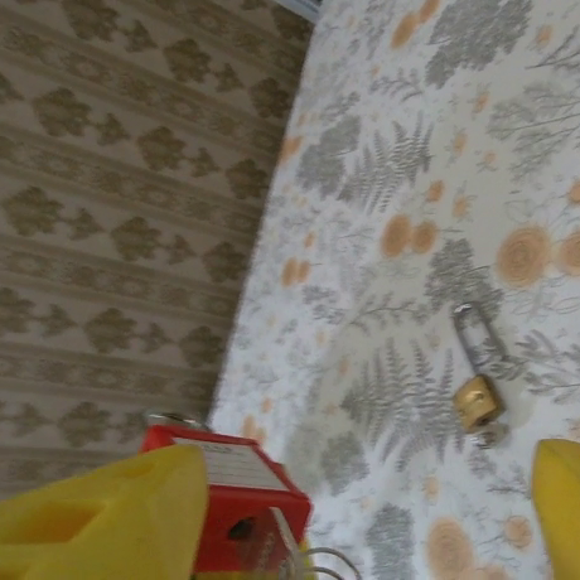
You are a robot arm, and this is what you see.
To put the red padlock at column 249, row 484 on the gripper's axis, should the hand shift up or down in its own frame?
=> Down
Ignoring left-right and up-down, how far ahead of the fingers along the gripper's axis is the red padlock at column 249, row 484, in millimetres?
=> About 28 millimetres
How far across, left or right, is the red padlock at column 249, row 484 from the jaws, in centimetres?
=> Left 3.2 centimetres
